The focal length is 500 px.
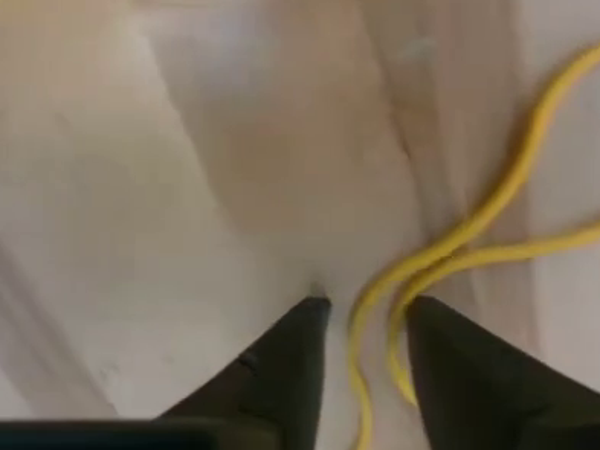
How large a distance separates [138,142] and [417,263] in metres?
0.049

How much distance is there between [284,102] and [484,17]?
3.0cm

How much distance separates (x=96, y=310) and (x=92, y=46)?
43mm

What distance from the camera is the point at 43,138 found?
0.077 metres

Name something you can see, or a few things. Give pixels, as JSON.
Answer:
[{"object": "yellow rubber band", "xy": [559, 177]}]

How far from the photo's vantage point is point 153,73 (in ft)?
0.237

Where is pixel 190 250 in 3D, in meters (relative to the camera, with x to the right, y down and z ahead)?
(-0.018, 0.004, 0.085)

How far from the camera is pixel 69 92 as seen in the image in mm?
74

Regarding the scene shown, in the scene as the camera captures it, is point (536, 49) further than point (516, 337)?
No

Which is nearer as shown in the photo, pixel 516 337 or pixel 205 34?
pixel 205 34

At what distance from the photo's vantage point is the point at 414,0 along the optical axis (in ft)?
0.218

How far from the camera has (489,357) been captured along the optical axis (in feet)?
0.242

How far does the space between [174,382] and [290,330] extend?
0.085ft

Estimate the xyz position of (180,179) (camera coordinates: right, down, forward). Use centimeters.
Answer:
(-1.9, -0.7, 7.9)

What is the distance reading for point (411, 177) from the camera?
0.255ft

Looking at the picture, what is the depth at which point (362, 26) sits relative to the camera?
0.224 feet

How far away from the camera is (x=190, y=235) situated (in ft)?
0.275
